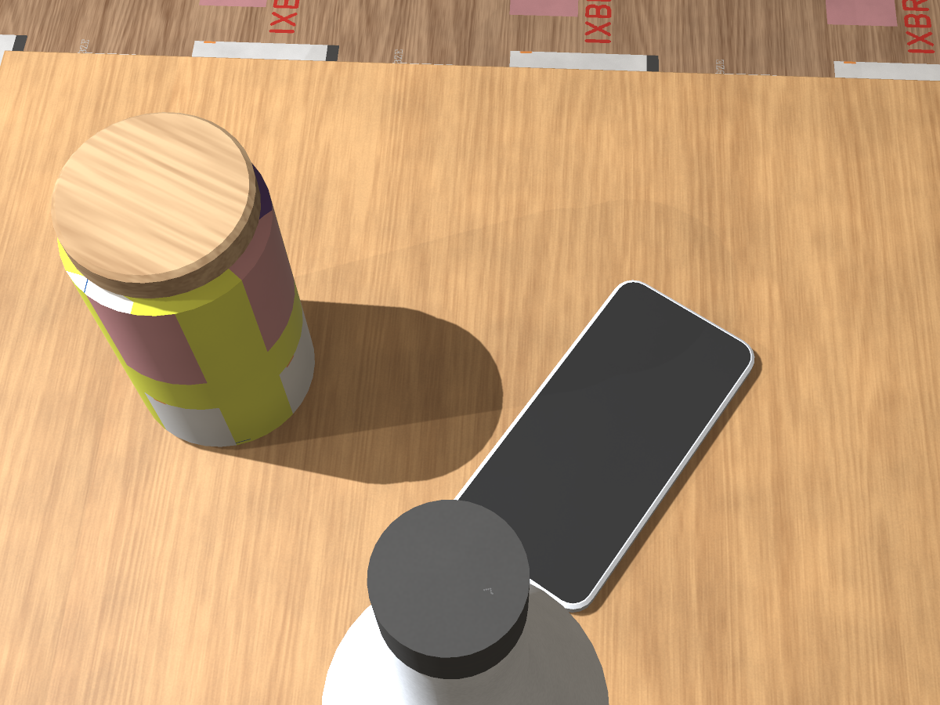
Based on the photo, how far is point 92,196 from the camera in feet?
1.519

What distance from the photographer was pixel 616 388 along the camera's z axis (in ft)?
1.891

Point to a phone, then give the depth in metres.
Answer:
[609,437], 0.566 metres

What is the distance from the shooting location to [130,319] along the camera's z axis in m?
0.468

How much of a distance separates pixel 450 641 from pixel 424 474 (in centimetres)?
33.8

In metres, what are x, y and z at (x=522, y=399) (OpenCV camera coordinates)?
(0.024, 0.022, 0.584)

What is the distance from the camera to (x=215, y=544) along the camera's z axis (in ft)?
1.825

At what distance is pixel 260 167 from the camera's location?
646mm

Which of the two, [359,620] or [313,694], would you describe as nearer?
[359,620]

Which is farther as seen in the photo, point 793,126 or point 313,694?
point 793,126

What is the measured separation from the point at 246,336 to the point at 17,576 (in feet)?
0.517

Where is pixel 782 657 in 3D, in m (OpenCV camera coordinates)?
(0.128, 0.125, 0.528)

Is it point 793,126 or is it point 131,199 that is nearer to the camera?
point 131,199

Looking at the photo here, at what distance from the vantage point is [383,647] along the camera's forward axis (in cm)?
30.1

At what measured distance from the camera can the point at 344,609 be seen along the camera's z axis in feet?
1.777

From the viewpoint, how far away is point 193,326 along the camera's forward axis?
1.555 feet

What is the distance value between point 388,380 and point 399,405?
14 mm

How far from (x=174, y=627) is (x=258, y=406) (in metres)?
0.099
